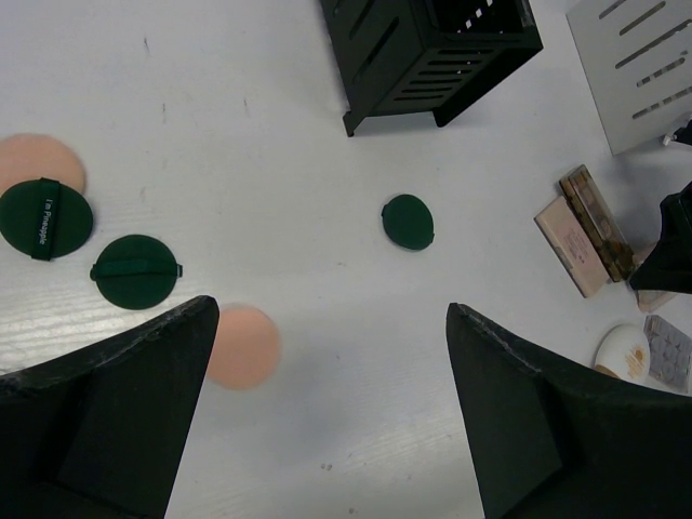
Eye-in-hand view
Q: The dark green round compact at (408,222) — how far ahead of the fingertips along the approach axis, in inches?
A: 7.5
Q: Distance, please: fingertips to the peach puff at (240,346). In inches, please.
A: 7.3
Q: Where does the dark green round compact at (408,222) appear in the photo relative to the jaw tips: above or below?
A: above
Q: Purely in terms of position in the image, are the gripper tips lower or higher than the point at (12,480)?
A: higher
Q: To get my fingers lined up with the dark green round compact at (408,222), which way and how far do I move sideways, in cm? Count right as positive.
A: 6.1
